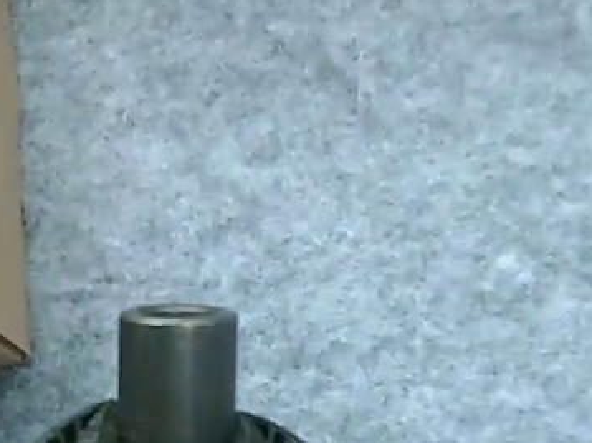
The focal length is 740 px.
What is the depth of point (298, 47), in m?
0.197
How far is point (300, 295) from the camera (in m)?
0.173
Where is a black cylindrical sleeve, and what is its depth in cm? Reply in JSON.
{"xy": [177, 423], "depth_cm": 10.8}
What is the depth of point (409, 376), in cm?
16.2
